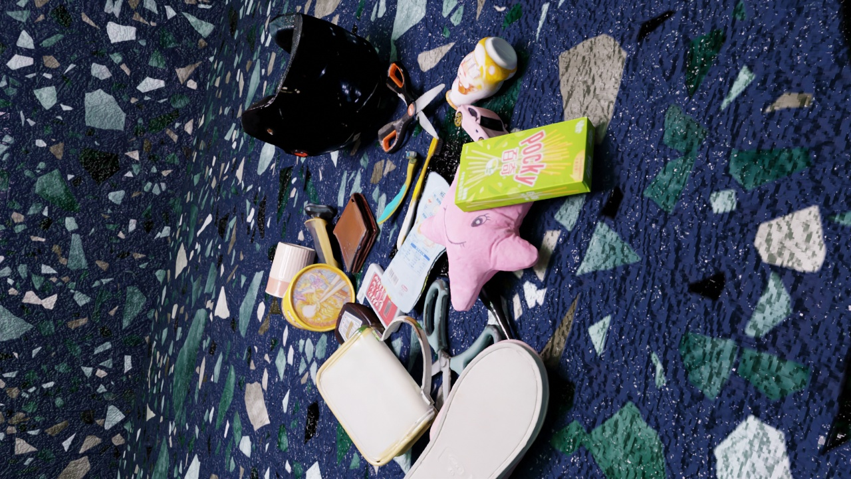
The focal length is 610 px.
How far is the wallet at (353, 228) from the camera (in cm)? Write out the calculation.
Opposite edges: (360, 193), (350, 273)
Real size parallel to the image plane ≈ 14.6 cm
Size in pixels = √((360 − 350)² + (273 − 193)²) = 81 px
Depth = focal length × real size / size in pixels = 610 × 14.6 / 81 = 110.0 cm
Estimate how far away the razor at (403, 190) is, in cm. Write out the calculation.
Opposite edges: (413, 151), (381, 225)
Real size parallel to the image plane ≈ 13.2 cm
Size in pixels = √((413 − 381)² + (225 − 151)²) = 81 px
Depth = focal length × real size / size in pixels = 610 × 13.2 / 81 = 99.4 cm
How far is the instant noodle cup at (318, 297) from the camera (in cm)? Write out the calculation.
Opposite edges: (282, 297), (355, 297)
Real size parallel to the image plane ≈ 13.2 cm
Size in pixels = 355 − 282 = 73 px
Depth = focal length × real size / size in pixels = 610 × 13.2 / 73 = 110.3 cm
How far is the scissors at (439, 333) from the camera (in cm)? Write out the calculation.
Opposite edges: (503, 335), (438, 403)
Real size parallel to the image plane ≈ 12.3 cm
Size in pixels = √((503 − 438)² + (403 − 335)²) = 94 px
Depth = focal length × real size / size in pixels = 610 × 12.3 / 94 = 79.8 cm
